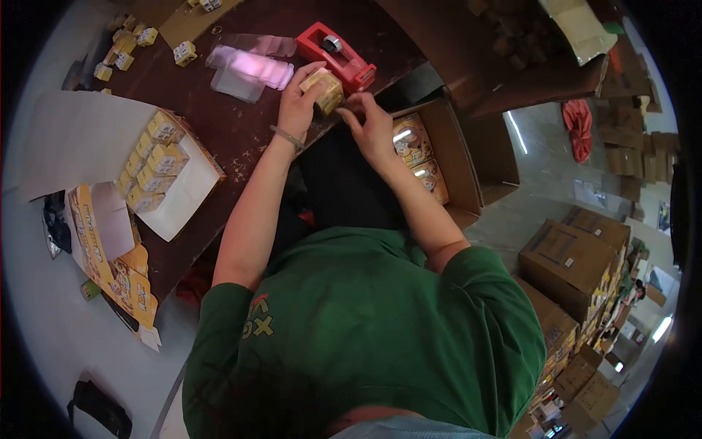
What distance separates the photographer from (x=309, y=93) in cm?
28.7

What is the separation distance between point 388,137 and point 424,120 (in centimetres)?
51.0

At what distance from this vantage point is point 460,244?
1.287 ft

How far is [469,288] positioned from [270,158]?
315 mm

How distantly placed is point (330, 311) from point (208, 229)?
371 millimetres

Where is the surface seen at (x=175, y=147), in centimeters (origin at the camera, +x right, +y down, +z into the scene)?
(-34.5, -13.5, 34.4)

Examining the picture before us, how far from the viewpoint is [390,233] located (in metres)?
0.443

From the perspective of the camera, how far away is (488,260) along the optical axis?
0.281 metres

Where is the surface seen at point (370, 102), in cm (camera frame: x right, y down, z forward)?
(4.0, -17.7, 32.4)

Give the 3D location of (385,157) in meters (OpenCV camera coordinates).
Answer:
(0.067, -0.094, 0.363)

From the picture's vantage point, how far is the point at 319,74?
29.7 centimetres

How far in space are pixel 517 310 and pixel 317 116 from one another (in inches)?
16.81

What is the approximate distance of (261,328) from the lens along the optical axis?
7.80 inches

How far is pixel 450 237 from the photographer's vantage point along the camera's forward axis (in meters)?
0.383

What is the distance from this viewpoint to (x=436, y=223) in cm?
37.8

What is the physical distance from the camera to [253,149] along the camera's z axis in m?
0.392
